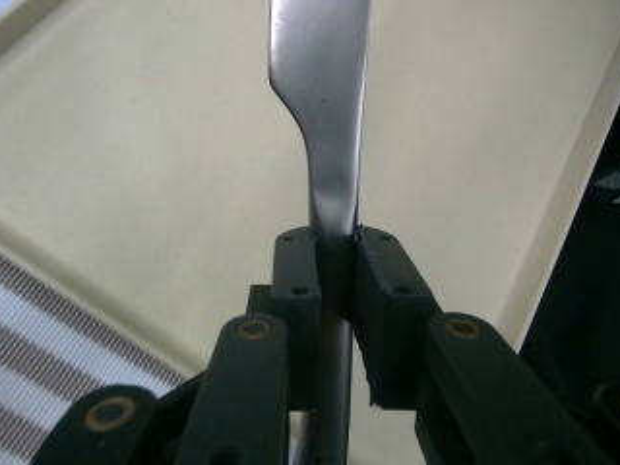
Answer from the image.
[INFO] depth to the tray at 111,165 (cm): 18
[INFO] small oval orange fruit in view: false
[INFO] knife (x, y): 320,117
